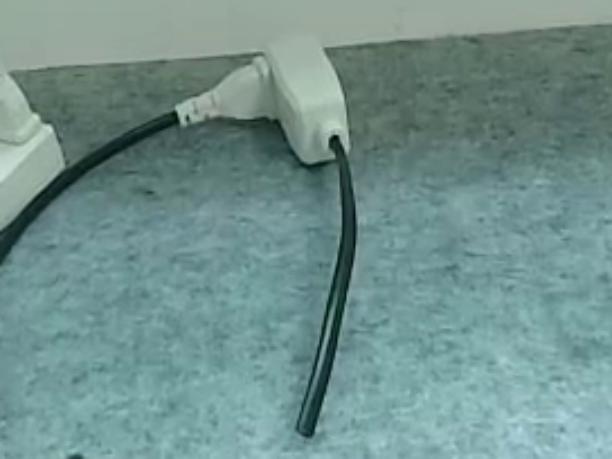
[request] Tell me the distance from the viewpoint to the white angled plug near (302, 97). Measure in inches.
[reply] 14.1 in
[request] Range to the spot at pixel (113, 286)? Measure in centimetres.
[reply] 31.6 cm
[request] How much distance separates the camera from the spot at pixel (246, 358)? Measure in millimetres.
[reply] 288 mm
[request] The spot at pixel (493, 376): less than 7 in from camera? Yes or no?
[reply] no
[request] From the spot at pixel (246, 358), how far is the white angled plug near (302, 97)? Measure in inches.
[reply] 4.3 in
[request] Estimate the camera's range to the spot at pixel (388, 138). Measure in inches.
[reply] 15.0 in
